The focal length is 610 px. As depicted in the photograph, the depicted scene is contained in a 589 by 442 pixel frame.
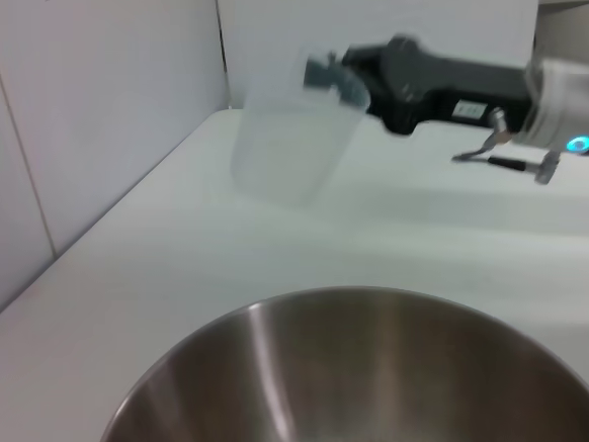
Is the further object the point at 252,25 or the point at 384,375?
the point at 252,25

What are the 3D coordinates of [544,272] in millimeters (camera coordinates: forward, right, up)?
(489, 197, -41)

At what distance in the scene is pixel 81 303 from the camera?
0.493 m

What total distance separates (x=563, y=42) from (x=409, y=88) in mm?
1362

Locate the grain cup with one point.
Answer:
(291, 149)

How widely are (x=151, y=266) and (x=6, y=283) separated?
11.3cm

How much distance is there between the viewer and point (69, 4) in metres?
0.538

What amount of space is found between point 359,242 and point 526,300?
147 mm

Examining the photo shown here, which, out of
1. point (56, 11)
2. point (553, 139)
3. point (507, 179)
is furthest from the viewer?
point (507, 179)

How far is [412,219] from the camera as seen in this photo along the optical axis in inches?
22.39

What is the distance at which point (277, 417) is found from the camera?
0.349 m

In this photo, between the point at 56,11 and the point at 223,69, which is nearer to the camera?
the point at 56,11

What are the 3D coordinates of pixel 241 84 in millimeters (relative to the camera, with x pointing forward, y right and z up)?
(851, -73, 189)

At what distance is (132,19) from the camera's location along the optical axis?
630 mm

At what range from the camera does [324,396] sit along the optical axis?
0.355 metres

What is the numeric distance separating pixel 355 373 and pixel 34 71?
1.174 feet

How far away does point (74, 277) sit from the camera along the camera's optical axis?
1.719ft

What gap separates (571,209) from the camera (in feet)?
1.857
